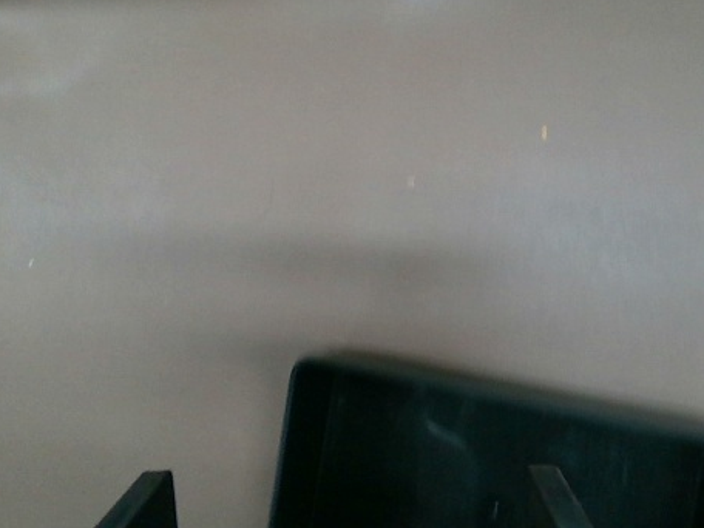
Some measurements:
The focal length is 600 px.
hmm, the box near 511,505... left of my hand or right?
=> right
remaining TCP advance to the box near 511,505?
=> about 11.9 in
